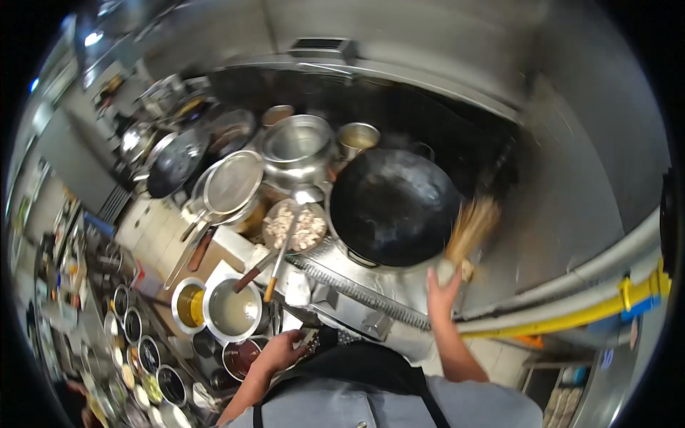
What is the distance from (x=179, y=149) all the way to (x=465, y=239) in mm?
1309

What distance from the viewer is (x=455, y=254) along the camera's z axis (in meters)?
0.475

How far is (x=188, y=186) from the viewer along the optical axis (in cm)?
79.6

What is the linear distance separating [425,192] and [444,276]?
0.388 m

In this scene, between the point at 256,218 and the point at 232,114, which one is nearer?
the point at 256,218

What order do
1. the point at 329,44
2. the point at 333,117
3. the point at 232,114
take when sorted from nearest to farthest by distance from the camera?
1. the point at 329,44
2. the point at 333,117
3. the point at 232,114

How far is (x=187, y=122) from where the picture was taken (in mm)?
1123

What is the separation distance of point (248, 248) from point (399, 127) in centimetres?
75.7

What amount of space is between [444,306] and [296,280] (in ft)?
1.350

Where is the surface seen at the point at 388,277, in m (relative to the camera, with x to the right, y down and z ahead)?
(0.158, 0.191, 0.734)

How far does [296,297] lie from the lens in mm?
619

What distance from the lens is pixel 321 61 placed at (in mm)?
719

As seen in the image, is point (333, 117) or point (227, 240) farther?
point (333, 117)

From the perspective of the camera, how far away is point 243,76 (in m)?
1.015

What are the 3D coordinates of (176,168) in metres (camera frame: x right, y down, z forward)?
(-0.857, -0.276, 0.866)

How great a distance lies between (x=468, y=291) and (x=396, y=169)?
51.6 centimetres

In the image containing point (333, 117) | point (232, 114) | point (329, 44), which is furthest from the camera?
point (232, 114)

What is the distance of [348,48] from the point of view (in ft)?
2.398

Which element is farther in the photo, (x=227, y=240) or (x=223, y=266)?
(x=223, y=266)

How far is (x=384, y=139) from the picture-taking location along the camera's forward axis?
90.0 cm

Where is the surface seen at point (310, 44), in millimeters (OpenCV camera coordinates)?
(-136, -764, 700)

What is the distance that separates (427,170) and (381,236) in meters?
0.316

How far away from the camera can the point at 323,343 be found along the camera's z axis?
124.9cm
